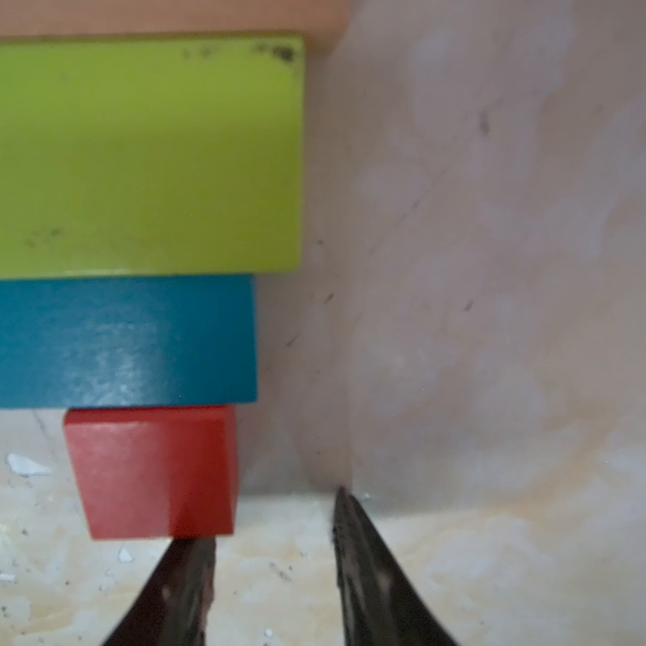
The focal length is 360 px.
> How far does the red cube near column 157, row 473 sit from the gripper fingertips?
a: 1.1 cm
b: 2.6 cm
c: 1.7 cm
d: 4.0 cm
d
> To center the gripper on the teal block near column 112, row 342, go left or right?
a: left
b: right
a
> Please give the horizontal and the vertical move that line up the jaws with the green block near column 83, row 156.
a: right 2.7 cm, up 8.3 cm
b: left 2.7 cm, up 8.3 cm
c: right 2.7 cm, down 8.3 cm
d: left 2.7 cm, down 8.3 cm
b
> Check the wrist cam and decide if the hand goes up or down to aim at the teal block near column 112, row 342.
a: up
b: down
a
